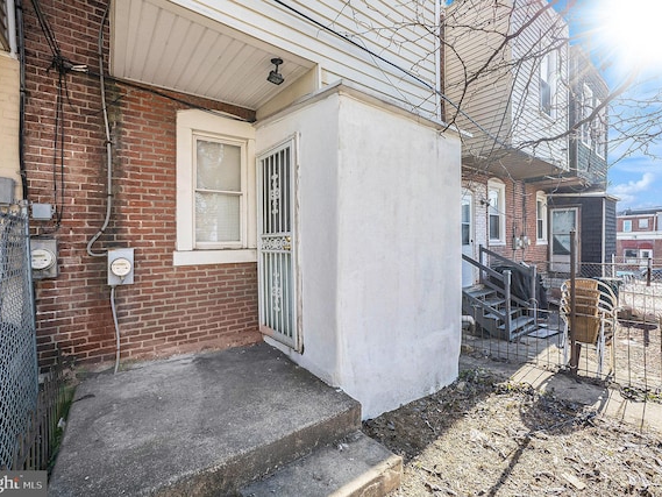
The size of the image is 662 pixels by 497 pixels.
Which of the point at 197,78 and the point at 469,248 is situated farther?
the point at 469,248

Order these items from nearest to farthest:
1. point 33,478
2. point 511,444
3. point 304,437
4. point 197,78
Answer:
point 33,478 < point 304,437 < point 511,444 < point 197,78

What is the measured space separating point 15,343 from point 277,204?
8.29ft

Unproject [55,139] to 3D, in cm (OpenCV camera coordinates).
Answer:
(-262, -104, 327)

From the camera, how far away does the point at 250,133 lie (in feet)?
14.2

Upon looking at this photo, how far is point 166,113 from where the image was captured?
12.5 feet

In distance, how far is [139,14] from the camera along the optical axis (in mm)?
2648

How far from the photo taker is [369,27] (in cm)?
399

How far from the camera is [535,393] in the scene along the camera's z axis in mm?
3979

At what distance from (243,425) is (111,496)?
34.7 inches

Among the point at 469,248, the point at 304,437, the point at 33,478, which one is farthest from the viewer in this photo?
the point at 469,248

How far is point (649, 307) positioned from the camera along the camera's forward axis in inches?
331

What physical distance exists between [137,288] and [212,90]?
7.76 ft

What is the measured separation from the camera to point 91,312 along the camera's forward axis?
3.45 m

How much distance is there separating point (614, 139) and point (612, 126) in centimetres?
20

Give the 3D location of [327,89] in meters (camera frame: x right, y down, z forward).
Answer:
(-0.03, -1.48, 3.12)

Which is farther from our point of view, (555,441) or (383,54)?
(383,54)

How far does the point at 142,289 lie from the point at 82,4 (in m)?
2.88

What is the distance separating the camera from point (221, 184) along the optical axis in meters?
4.22

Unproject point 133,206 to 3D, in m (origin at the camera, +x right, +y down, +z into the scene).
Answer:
(-2.10, -0.45, 3.63)

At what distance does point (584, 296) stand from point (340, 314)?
3.79 meters

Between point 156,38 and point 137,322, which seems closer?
point 156,38

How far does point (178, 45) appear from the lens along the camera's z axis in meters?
3.07
